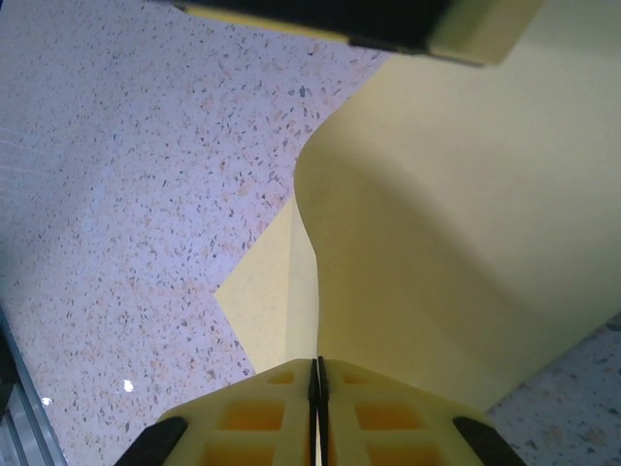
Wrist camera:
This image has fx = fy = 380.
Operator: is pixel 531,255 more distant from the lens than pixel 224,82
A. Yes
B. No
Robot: B
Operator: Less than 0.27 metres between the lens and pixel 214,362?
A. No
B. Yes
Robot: B
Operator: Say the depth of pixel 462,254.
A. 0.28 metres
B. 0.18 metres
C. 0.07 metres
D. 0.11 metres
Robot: D
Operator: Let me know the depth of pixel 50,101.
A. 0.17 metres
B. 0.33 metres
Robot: B
